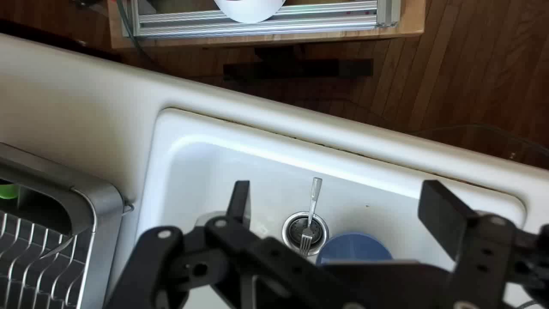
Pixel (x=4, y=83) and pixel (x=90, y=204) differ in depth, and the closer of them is pixel (x=90, y=204).
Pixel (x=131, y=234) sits 24.1 inches from the camera.
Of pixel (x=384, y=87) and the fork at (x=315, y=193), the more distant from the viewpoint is pixel (x=384, y=87).
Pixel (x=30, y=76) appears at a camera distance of 24.0 inches.
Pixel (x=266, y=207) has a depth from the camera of 30.4 inches.
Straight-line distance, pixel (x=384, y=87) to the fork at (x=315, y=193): 35.3 inches.
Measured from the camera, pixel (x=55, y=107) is 24.0 inches away.
